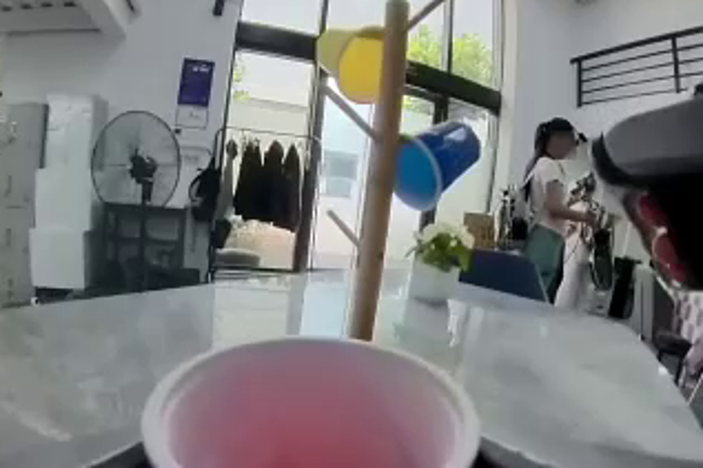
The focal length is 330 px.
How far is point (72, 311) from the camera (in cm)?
36.4
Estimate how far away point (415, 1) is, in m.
3.574
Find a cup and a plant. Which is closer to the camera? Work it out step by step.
Cup: at (433, 158), depth ≈ 25.4 cm
Plant: at (442, 247), depth ≈ 58.7 cm
Comparison: 25.4 < 58.7
Closer: cup
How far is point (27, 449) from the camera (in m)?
0.151
